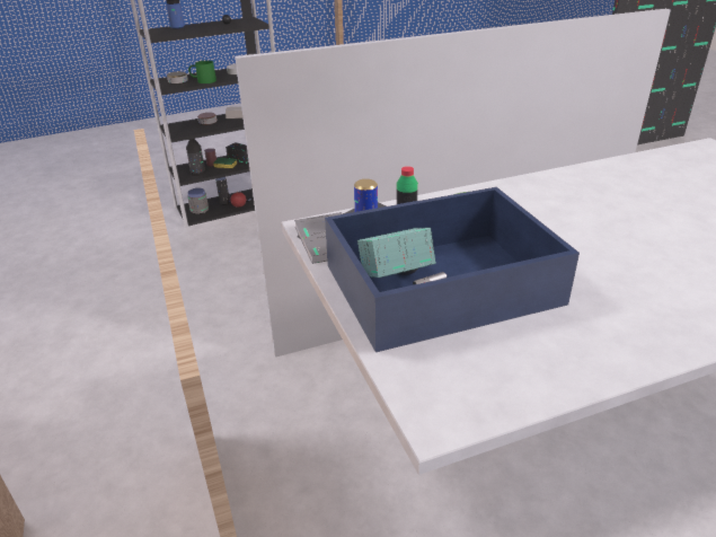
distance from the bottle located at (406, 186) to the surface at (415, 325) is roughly 0.5 m
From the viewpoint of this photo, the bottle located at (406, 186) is 1.4 m away.
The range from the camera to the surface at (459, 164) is 1.9 m.
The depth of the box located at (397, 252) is 1.1 m.
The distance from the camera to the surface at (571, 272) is 1.1 m.
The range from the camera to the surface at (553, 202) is 1.5 m.
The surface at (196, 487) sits 1.6 m from the camera.
